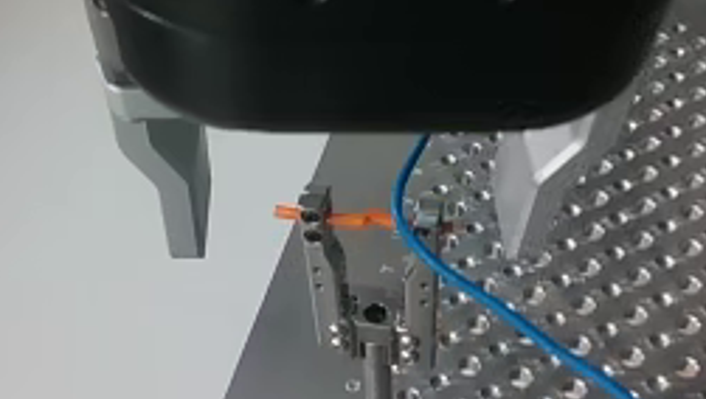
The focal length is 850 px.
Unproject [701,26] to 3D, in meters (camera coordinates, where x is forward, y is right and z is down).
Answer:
(0.474, 0.187, -0.093)

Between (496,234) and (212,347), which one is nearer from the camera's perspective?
(496,234)

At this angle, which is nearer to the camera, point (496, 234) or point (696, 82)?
point (496, 234)

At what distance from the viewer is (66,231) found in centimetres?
129.7

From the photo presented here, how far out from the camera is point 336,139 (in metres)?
0.44

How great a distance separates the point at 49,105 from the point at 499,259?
127.6 centimetres

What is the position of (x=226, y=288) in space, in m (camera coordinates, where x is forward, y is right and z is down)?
(1.226, -0.183, 0.128)

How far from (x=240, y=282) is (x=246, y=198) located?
0.538ft

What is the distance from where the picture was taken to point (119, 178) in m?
1.37

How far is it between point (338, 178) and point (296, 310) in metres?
0.08

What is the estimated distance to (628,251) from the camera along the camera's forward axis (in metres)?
0.38

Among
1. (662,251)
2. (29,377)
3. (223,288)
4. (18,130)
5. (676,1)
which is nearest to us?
(662,251)

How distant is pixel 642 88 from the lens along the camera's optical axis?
0.45 meters

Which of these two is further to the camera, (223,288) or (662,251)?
(223,288)

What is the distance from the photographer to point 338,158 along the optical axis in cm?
42.6

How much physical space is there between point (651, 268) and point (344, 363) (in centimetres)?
13.7

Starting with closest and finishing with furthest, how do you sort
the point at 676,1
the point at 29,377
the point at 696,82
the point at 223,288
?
1. the point at 696,82
2. the point at 676,1
3. the point at 29,377
4. the point at 223,288

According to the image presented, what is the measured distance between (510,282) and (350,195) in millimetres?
87

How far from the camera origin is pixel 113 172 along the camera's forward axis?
1377mm

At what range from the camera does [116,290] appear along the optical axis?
1221mm

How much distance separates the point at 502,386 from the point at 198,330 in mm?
888

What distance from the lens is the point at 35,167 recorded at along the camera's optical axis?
1.39 m

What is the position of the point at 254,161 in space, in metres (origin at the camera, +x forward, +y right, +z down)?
(1.397, -0.162, -0.063)
